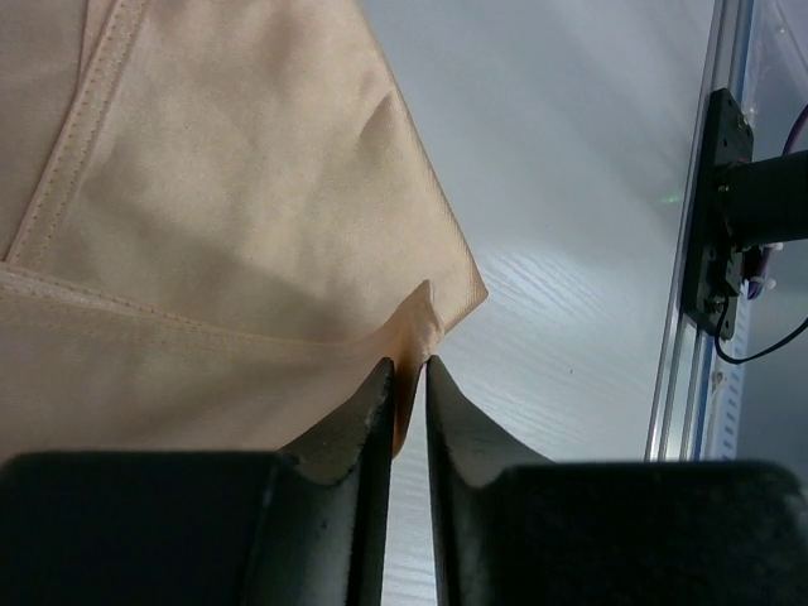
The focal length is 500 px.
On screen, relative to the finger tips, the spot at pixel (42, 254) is higher.
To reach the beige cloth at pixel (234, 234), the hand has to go left.
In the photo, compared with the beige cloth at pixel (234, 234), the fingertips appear lower.
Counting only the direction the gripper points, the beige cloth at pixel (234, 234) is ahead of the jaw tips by 3.5 centimeters.
